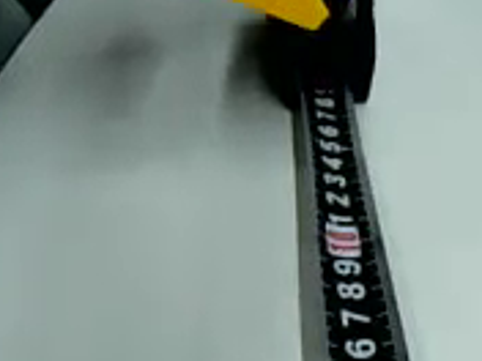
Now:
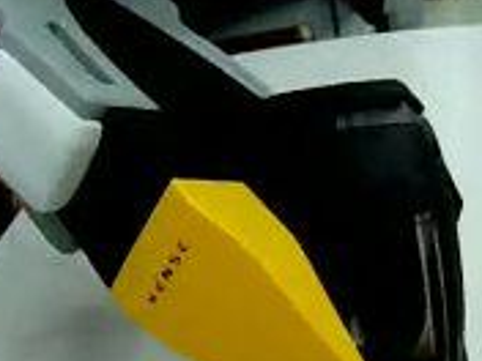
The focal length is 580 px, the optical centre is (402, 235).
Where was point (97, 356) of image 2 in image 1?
[131, 70]
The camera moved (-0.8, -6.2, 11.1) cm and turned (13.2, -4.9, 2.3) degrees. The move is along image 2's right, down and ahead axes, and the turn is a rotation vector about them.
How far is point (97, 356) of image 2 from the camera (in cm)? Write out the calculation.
Same point in image 1: (131, 70)
Lens distortion: too large to triangulate
Estimated depth ≈ 19.3 cm
